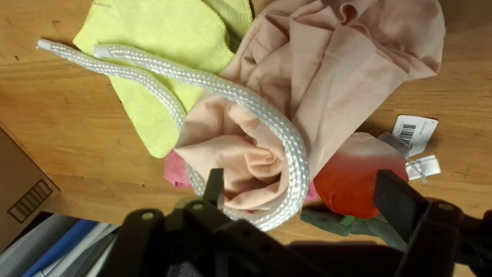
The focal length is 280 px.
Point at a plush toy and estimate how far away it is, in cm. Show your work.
Position in the image: (357, 173)
Opposite edges: (332, 211), (390, 146)
Size in the image = √((390 - 332)² + (211 - 146)²) = 87 px
Physical size ≈ 7.8 cm
Depth = focal length · physical size / size in the image = 280 · 7.8 / 87 = 25.1 cm
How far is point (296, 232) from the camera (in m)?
0.43
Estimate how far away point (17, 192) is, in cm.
50.4
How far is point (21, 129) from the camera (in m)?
0.47
